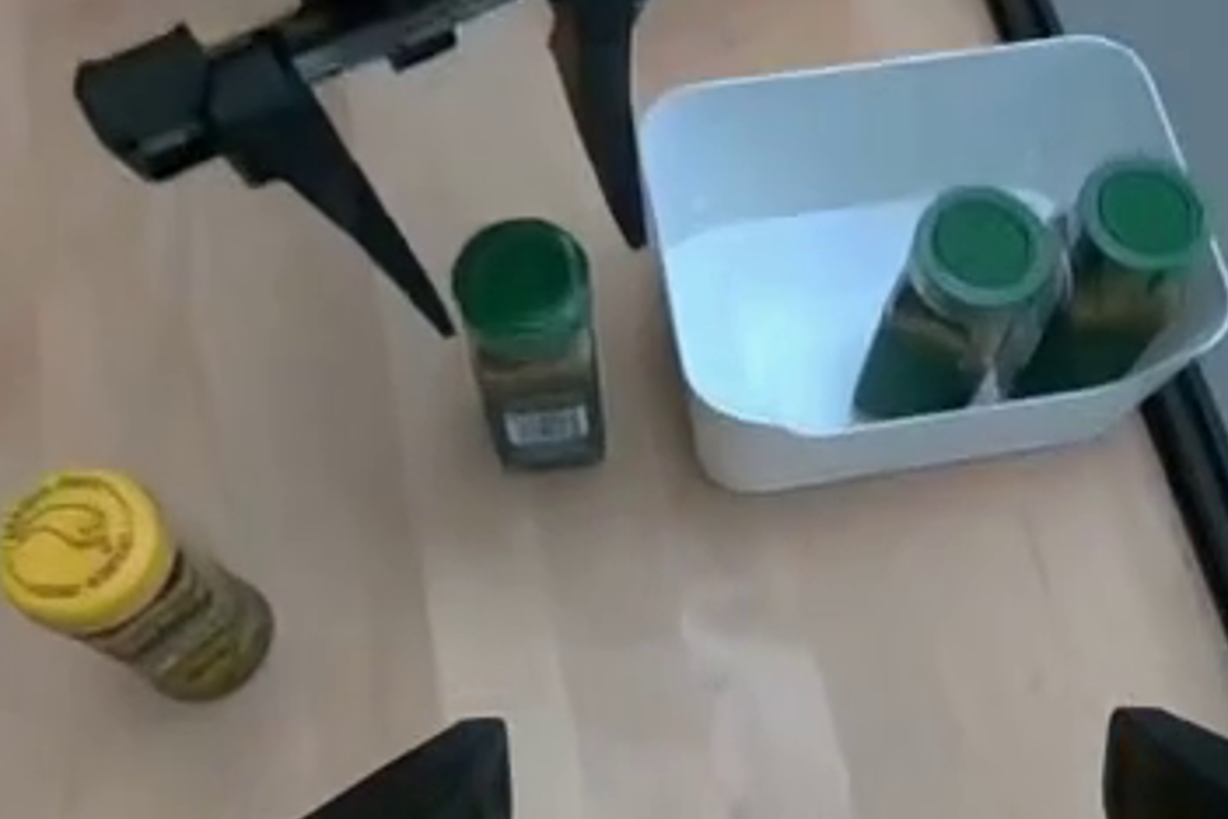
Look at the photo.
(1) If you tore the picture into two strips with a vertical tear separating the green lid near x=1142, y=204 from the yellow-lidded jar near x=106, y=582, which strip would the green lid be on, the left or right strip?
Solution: right
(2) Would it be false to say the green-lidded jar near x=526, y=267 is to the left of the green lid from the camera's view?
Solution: no
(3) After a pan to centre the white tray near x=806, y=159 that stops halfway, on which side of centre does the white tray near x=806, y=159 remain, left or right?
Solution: right
